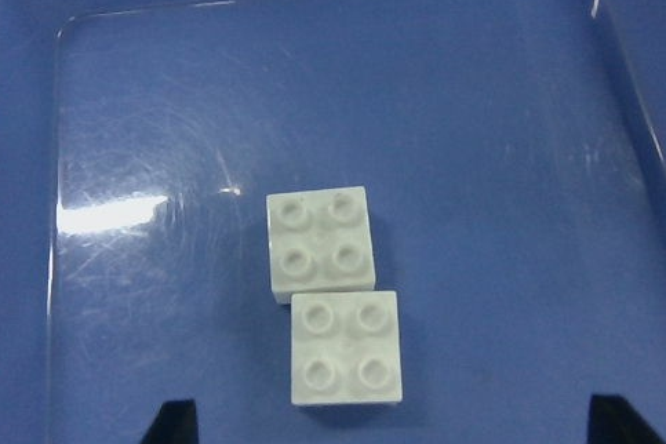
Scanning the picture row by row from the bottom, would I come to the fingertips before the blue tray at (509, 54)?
Yes.
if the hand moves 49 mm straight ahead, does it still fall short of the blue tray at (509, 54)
Yes.
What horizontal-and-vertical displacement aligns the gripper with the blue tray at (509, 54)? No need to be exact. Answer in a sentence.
It needs 53 mm to the right and 97 mm up.
